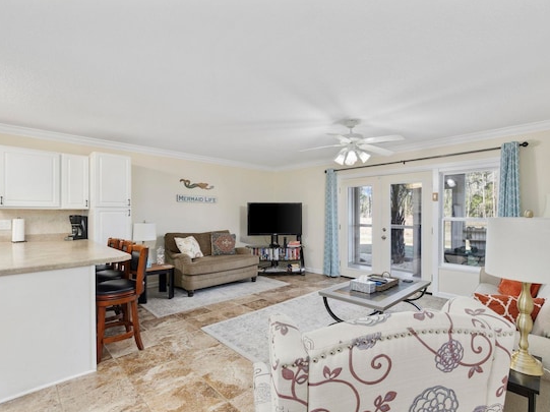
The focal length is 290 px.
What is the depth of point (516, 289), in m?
2.613
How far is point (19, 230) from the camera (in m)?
3.705
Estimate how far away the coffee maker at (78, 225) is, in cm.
415.2
